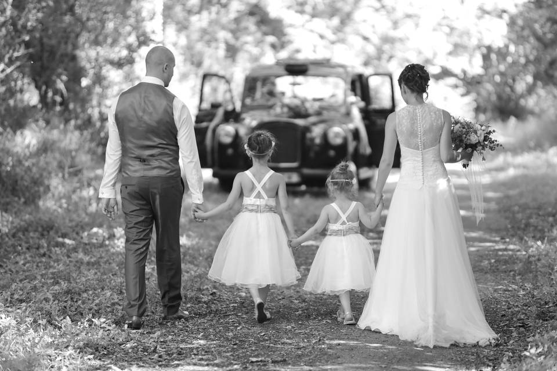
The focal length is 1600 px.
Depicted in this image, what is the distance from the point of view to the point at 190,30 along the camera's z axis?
42.6 meters

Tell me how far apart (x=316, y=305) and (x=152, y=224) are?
2.10 m

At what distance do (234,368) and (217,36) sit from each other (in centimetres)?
3379

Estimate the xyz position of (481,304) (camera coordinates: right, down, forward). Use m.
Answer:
(1.57, 0.92, 12.32)

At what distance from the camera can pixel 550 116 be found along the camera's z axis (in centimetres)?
4606

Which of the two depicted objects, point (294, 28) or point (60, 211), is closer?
point (60, 211)

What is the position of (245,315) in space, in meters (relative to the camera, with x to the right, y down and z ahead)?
(-0.26, 1.03, 12.68)

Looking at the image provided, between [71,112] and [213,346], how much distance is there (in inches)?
531

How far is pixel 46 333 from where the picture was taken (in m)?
10.4

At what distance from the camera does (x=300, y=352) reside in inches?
410

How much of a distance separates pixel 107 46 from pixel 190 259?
828cm

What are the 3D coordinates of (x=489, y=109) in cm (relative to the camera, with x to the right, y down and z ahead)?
(740, -268, 5600)

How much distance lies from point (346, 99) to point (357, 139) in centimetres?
128

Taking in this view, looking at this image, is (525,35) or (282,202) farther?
(525,35)

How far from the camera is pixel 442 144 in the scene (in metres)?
11.2

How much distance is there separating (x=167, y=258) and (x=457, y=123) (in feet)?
7.74

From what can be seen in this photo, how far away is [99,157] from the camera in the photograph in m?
23.3

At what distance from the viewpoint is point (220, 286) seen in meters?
14.8

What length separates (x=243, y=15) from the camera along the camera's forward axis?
4319cm

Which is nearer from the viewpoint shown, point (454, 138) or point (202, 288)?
point (454, 138)

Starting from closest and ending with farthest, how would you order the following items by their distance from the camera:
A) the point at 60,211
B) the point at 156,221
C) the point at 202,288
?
1. the point at 156,221
2. the point at 202,288
3. the point at 60,211

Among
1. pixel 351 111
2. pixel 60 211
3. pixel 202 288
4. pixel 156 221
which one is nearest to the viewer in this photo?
pixel 156 221

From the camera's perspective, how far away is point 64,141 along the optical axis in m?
21.7
